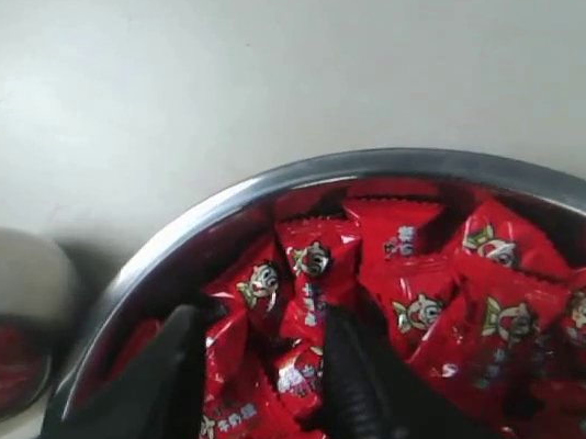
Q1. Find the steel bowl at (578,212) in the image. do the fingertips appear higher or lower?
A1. lower

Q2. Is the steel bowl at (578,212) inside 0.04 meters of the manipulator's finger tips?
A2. nope

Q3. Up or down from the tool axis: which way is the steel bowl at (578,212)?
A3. up

